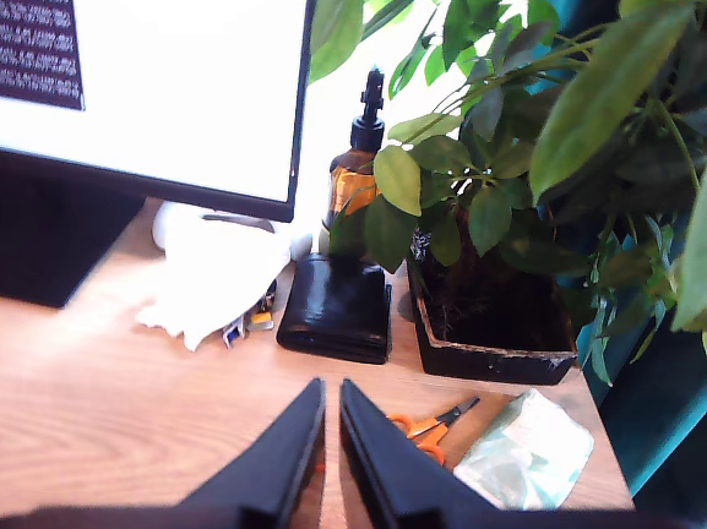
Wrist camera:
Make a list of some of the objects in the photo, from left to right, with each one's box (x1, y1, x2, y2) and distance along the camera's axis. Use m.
- white plastic packet: [136, 209, 290, 351], 0.485 m
- black leather wallet: [277, 255, 391, 364], 0.485 m
- amber spray bottle: [320, 67, 385, 252], 0.494 m
- orange scissors: [387, 397, 480, 465], 0.423 m
- black plant pot: [408, 269, 577, 386], 0.451 m
- white plastic packet: [453, 389, 594, 509], 0.393 m

